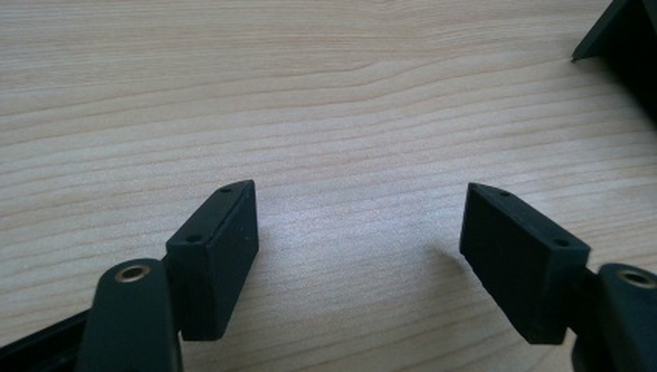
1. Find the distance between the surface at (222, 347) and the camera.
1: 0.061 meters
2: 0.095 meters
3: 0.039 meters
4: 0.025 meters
2
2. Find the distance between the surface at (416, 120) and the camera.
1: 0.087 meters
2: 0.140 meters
2
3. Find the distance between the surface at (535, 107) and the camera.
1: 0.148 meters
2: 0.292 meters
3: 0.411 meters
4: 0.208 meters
1
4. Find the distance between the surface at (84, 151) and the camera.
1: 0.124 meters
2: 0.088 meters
1
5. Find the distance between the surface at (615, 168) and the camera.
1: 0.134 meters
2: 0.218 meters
1
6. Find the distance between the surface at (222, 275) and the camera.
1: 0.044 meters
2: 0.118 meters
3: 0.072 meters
3
